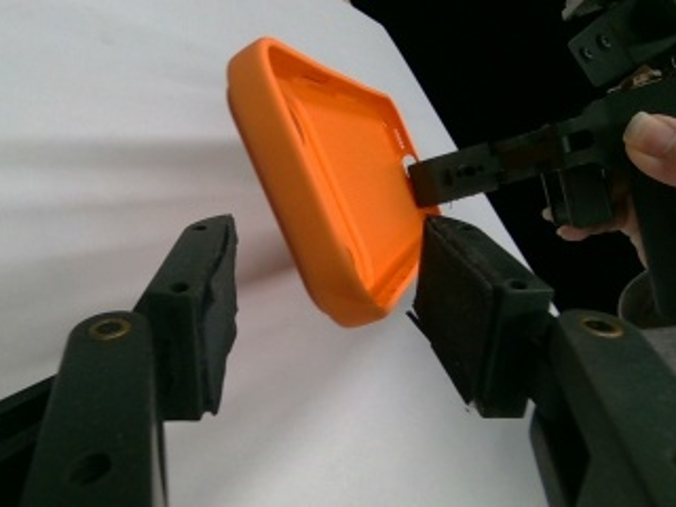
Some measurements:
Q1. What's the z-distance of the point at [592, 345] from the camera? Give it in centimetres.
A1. 6.9 cm.

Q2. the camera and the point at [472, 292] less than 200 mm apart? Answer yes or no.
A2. Yes

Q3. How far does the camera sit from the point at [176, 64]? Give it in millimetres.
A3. Close to 247 mm.

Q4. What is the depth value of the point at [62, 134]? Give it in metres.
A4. About 0.172 m.

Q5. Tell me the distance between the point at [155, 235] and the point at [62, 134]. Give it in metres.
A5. Close to 0.054 m.

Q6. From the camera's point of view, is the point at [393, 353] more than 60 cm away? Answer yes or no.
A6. No

